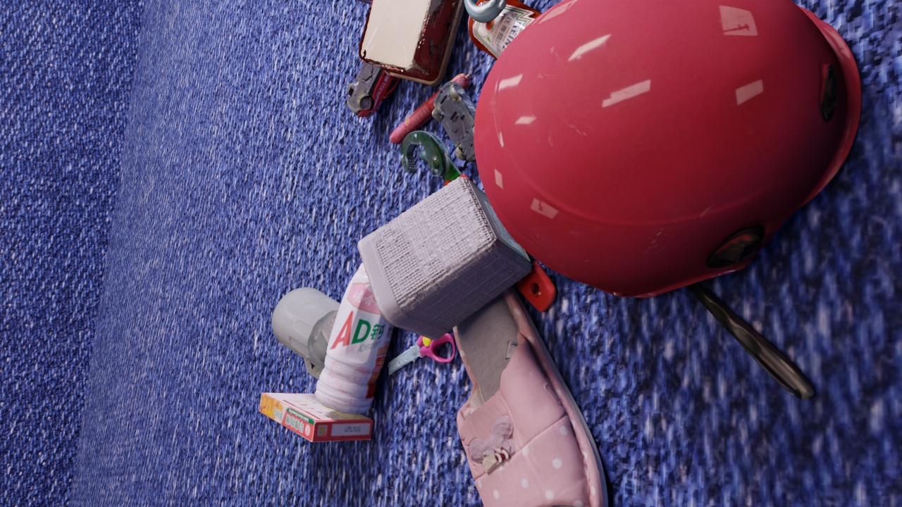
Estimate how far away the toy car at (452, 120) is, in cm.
67.2
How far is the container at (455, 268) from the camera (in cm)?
56.2
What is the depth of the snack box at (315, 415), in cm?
78.8
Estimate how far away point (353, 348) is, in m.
0.706
